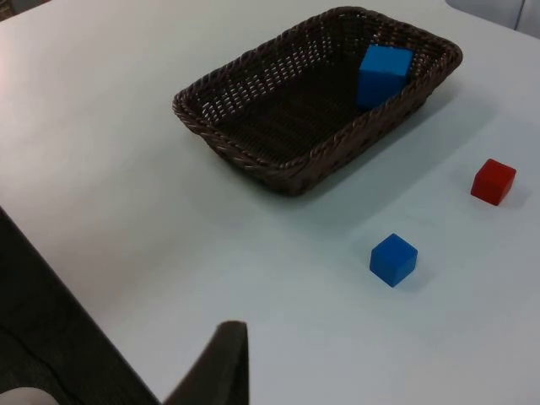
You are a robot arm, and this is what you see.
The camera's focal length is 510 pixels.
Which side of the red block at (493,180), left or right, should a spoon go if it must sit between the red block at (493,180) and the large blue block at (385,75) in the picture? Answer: left
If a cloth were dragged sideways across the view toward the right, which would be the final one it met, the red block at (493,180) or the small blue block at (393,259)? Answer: the red block
